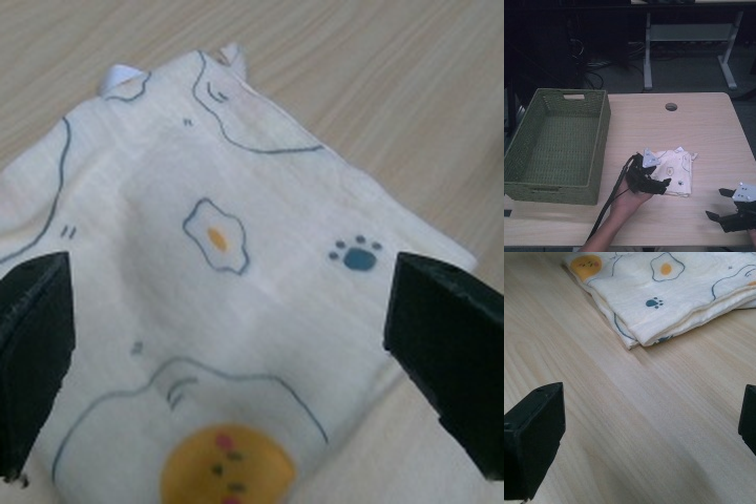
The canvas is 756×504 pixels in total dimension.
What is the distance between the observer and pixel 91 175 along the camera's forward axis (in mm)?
162

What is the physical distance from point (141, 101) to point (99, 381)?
0.374 feet

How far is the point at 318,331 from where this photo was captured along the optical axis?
15.2 centimetres

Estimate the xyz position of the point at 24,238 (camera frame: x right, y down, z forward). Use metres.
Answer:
(-0.079, -0.005, 0.150)

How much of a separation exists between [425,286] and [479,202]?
0.446ft

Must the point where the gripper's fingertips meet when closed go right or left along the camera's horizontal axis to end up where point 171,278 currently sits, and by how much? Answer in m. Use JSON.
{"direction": "left", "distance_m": 0.021}

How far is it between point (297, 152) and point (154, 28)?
126mm

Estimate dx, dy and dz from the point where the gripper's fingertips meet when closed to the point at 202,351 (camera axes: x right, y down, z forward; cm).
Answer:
(-1.0, 2.3, 2.5)

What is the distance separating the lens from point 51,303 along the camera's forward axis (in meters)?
0.08

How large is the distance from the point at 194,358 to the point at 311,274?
5.2 cm

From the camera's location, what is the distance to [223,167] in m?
0.18

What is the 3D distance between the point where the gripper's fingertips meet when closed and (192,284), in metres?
0.04

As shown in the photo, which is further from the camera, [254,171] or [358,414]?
[254,171]

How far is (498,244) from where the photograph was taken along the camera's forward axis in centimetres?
19.7

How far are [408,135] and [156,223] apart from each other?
5.29 inches

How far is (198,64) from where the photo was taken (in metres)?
0.20

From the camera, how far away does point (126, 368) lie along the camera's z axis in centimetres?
13.5

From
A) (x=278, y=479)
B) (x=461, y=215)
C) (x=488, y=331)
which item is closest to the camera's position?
(x=488, y=331)

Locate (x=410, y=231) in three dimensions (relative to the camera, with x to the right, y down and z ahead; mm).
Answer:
(56, -7, 173)

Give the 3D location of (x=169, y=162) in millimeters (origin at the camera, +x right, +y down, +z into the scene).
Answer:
(-32, -34, 171)

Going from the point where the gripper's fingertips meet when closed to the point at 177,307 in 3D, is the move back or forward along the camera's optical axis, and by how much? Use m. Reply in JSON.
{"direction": "forward", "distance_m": 0.030}

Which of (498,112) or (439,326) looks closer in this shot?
(439,326)

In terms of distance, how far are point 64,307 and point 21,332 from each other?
0.068 ft

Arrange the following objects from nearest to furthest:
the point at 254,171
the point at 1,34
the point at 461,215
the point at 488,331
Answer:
the point at 488,331 → the point at 254,171 → the point at 461,215 → the point at 1,34

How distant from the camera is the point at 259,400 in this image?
0.14 m

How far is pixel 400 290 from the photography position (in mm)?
99

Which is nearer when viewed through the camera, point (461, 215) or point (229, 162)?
point (229, 162)
